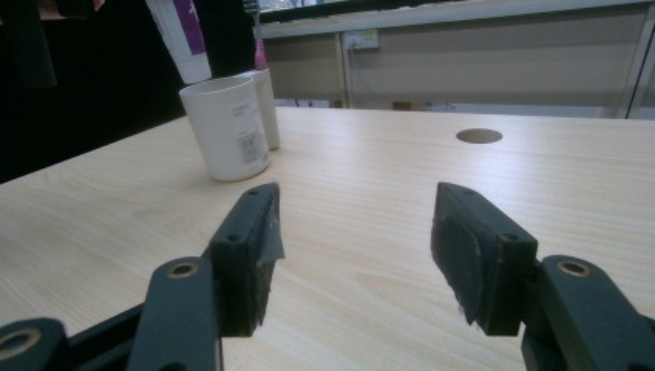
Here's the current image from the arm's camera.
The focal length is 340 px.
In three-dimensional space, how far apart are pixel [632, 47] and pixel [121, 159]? I'd say 158.3 centimetres.
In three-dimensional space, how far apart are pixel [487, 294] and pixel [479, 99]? I'd say 163.1 centimetres.
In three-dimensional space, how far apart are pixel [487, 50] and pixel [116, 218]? I'd say 150.2 centimetres.
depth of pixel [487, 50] Its depth is about 139.1 centimetres.
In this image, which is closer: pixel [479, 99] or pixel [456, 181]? That's pixel [456, 181].
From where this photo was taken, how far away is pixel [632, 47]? 116.3 centimetres from the camera.
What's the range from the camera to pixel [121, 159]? The depth is 47.4 centimetres.
